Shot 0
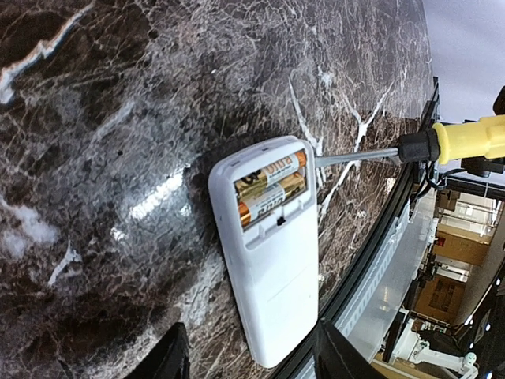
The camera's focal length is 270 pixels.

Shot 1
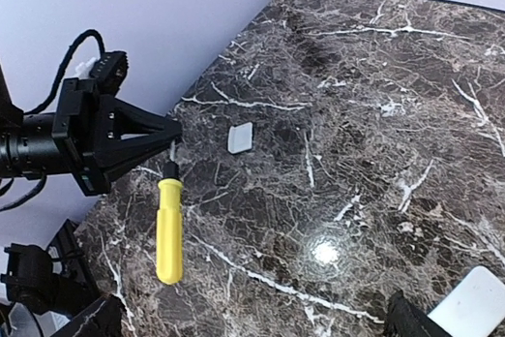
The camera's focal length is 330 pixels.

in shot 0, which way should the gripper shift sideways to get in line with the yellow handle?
Right
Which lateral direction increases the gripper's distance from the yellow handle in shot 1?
Right
